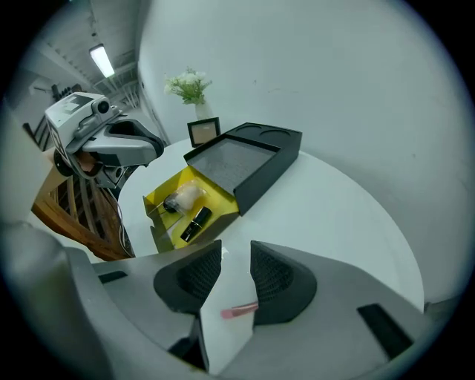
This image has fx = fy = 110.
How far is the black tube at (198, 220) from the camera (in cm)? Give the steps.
Physical size ~ 7.2 cm
Edge pixels: (185, 240), (207, 208)
Apparent size = sqrt((207 - 185)**2 + (240 - 208)**2) = 39 px
Depth = focal length * physical size / apparent size = 110 * 7.2 / 39 = 20.3 cm
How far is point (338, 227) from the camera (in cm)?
16.0
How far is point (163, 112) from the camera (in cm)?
144.9
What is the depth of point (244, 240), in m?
0.18
